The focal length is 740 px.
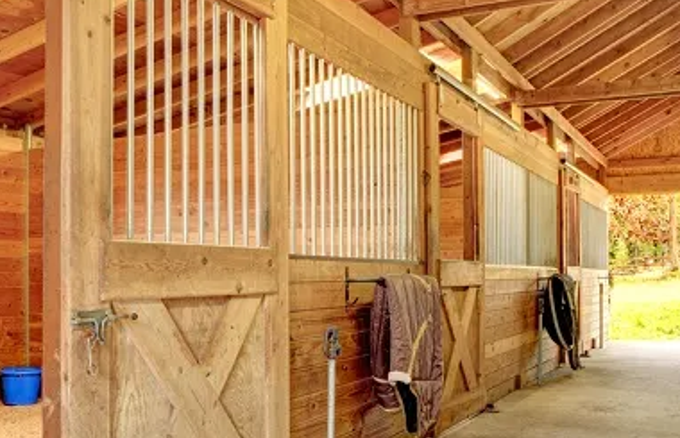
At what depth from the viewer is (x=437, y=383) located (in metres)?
3.59

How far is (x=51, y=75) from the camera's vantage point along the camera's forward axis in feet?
6.27

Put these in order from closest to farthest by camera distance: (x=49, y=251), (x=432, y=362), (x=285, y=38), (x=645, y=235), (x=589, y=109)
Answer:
(x=49, y=251)
(x=285, y=38)
(x=432, y=362)
(x=589, y=109)
(x=645, y=235)

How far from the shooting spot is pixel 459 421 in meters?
4.75

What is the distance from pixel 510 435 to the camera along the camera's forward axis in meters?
4.44

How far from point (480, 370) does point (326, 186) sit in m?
2.07

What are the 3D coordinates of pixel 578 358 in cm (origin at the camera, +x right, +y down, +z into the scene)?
(248, 148, 808)

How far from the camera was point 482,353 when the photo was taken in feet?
17.2

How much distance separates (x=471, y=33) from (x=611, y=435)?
284 cm

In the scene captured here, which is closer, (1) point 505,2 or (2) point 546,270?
(1) point 505,2

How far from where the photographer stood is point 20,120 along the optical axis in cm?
582

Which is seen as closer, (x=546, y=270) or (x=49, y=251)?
(x=49, y=251)

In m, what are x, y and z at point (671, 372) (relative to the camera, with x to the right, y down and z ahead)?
(3.14, 1.48, 7.43)

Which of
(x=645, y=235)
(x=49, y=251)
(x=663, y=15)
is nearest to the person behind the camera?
(x=49, y=251)

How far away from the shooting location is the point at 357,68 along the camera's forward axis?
11.8 feet

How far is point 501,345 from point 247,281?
3724 millimetres

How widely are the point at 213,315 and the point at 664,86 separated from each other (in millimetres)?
5473

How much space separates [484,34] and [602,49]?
159 cm

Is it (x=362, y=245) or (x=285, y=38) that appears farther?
(x=362, y=245)

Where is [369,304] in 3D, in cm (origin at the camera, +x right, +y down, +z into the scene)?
(14, 42, 362)

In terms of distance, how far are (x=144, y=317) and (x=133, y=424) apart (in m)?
0.31

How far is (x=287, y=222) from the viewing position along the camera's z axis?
2844 millimetres

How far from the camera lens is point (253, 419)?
261cm
